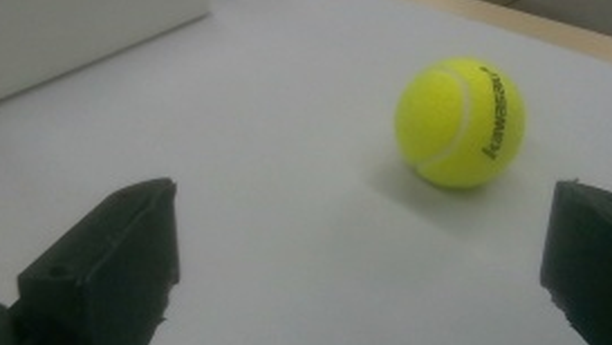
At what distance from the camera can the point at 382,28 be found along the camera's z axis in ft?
1.401

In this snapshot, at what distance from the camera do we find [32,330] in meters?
0.065

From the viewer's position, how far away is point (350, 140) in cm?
30.8

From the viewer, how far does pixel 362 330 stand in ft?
0.683

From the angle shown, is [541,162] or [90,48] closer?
[541,162]

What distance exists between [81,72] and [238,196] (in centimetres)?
20.0

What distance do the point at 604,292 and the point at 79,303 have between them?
0.267 ft

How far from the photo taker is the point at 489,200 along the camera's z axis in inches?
10.39

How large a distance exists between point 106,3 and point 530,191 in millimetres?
332

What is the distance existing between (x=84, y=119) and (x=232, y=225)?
0.152 m

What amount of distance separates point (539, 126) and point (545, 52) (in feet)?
0.352

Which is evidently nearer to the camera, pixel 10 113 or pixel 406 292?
pixel 406 292

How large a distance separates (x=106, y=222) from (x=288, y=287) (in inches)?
6.20

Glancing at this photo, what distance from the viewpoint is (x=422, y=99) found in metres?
0.240

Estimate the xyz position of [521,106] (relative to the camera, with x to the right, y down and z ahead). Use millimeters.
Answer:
(107, -33, 238)

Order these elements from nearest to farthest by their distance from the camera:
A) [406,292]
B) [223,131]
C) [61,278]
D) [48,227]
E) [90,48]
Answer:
[61,278], [406,292], [48,227], [223,131], [90,48]

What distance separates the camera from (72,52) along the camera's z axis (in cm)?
37.7

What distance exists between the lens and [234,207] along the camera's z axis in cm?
26.8

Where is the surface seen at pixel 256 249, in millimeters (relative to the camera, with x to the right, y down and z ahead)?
(-25, 39, 245)

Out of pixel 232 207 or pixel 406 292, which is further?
pixel 232 207

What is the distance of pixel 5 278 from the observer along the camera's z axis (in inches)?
9.31

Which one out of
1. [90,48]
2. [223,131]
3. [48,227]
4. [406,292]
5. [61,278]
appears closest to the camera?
[61,278]

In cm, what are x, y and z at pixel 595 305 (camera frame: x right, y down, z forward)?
(5.0, 2.3, 8.3)
